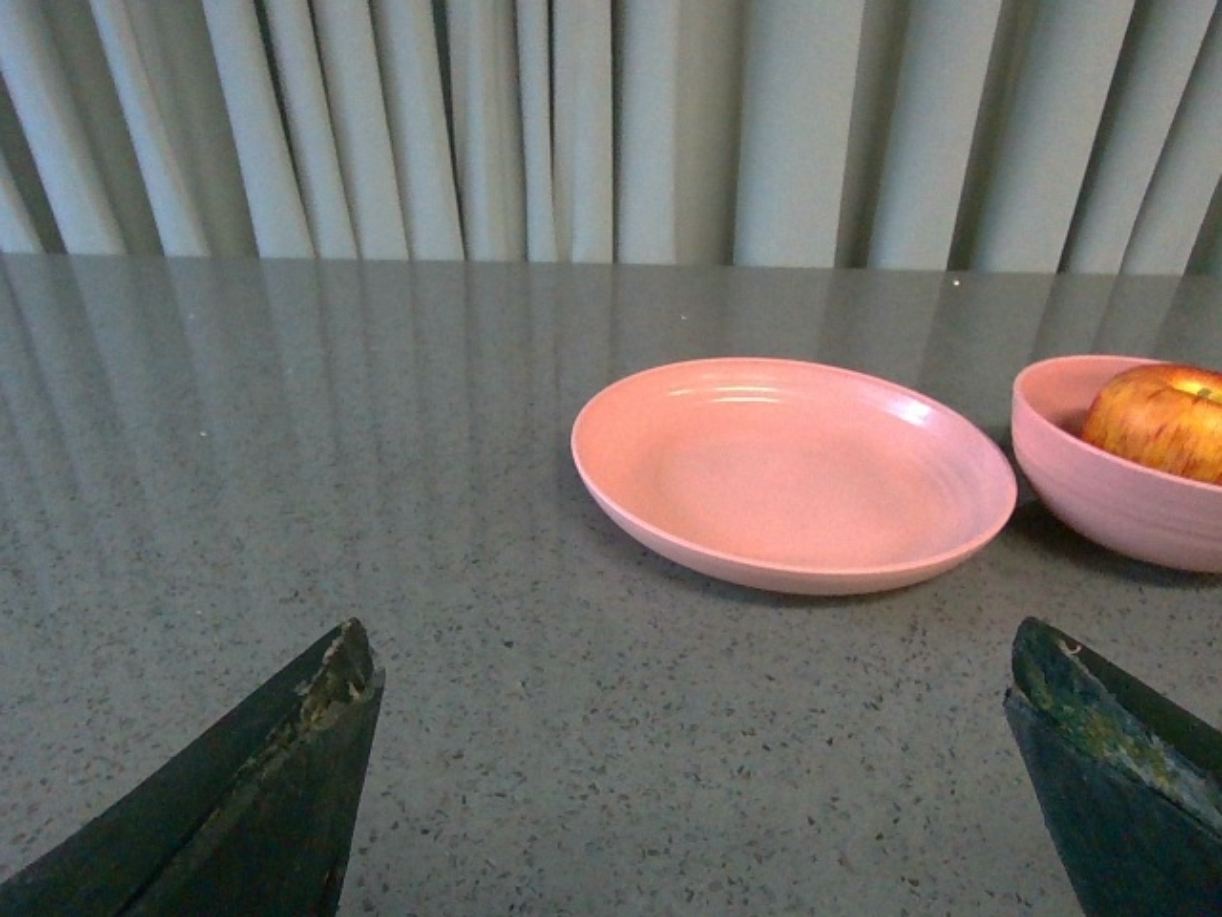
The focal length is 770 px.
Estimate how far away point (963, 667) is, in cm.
26.1
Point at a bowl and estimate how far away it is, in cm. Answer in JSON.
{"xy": [1119, 503], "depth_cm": 28.0}
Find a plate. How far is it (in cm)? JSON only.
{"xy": [793, 469], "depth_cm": 37.0}
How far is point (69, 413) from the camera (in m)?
0.42
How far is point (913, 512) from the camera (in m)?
0.34
